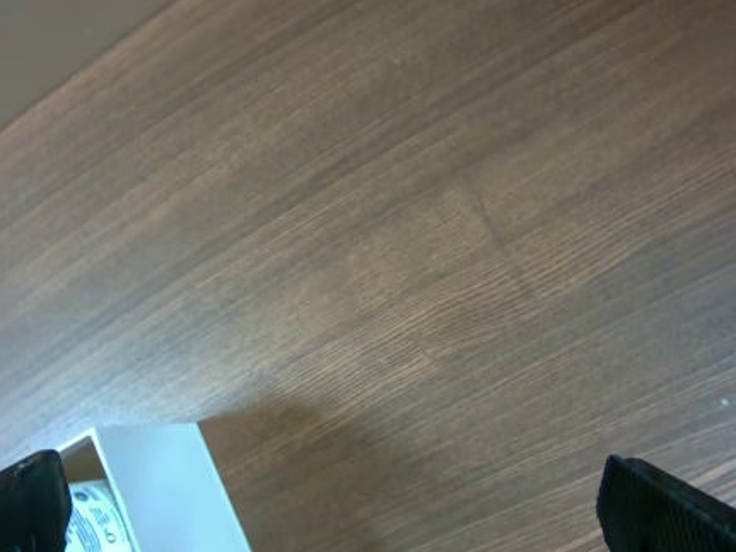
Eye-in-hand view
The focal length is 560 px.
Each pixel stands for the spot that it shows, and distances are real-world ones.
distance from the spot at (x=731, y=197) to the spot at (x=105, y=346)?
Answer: Approx. 43.3 cm.
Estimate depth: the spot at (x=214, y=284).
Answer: Approx. 40.2 cm.
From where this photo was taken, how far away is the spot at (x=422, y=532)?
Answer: Approx. 33.0 cm.
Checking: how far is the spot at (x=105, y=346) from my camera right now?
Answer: Approx. 41.3 cm.
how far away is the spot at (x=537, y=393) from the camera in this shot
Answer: Approx. 33.2 cm.
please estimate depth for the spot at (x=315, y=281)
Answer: Approx. 38.3 cm.
